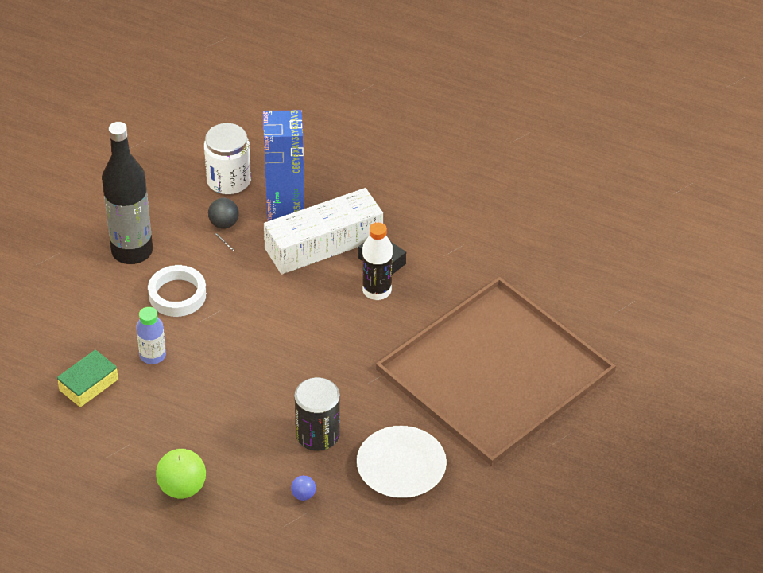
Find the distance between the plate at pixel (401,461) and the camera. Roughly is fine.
11 feet

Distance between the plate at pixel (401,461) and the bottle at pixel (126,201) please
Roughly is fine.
2 feet

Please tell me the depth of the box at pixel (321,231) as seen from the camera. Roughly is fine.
12 feet

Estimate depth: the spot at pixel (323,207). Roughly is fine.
12 feet

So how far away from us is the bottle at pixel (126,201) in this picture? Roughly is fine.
11 feet

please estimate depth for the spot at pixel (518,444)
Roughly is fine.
11 feet

